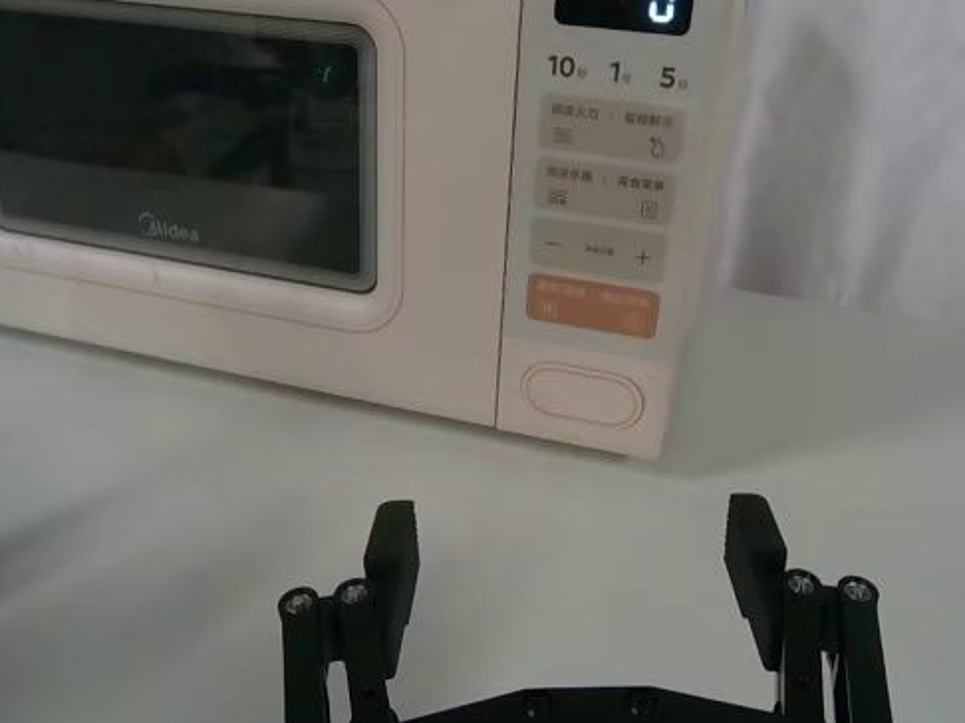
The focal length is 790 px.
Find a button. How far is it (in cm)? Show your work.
Location: (578, 394)
Edges: (522, 383), (643, 405)
Size in the image = sqrt((643 - 522)^2 + (405 - 383)^2) = 123 px
Real size: about 5.7 cm
Depth = focal length * real size / size in the image = 790 * 5.7 / 123 = 36.6 cm
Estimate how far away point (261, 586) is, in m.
0.298
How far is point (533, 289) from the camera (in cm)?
34.7
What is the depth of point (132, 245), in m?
0.400
